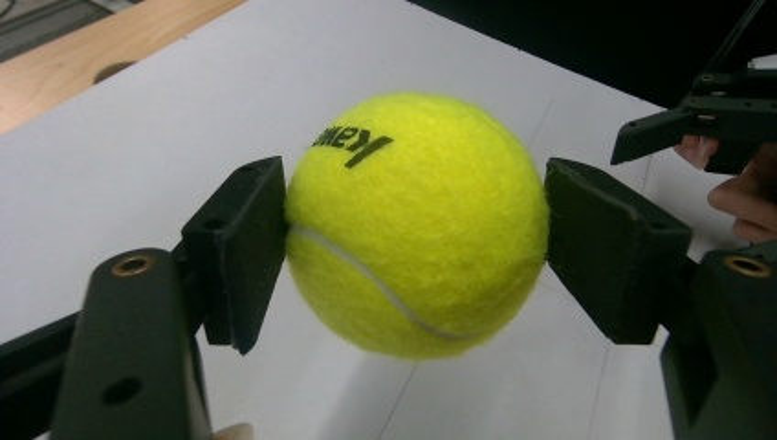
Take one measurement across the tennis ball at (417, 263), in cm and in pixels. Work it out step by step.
Real span ≈ 5.3 cm
Edges: (417, 94), (417, 358)
Span in the image = 358 − 94 = 264 px
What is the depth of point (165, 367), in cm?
5.2
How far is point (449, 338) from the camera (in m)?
0.077
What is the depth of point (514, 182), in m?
0.074
